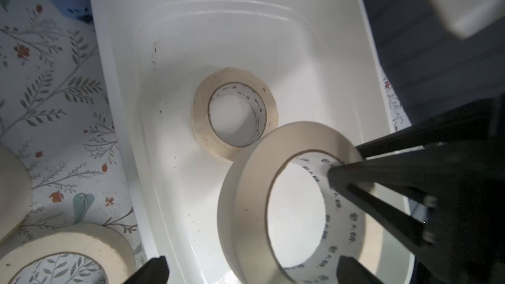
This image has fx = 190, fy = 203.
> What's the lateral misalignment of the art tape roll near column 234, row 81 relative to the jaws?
left 2.0 cm
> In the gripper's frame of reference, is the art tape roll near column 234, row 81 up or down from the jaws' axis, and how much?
up 6.4 cm
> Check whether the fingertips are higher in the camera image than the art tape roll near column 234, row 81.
no
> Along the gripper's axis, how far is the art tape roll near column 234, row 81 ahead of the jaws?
roughly 19.9 cm
